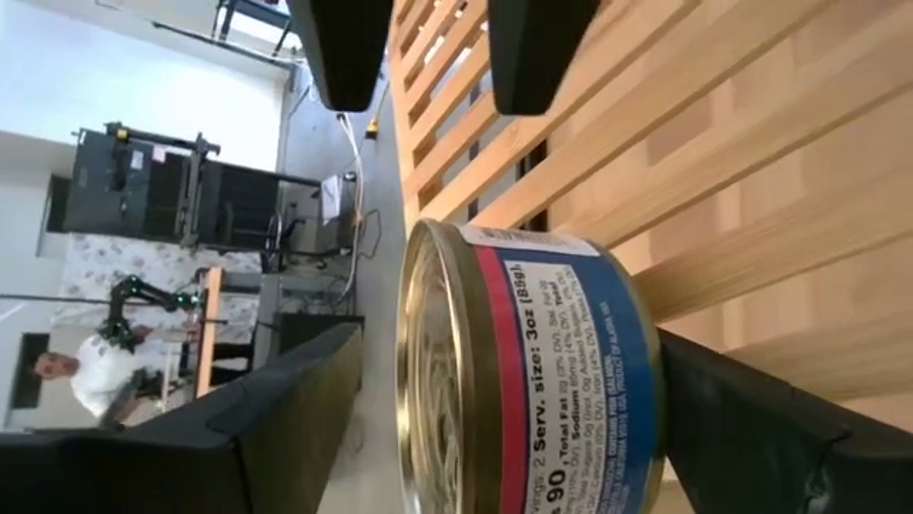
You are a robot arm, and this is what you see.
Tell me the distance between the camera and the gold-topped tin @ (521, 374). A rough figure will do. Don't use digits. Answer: eight centimetres
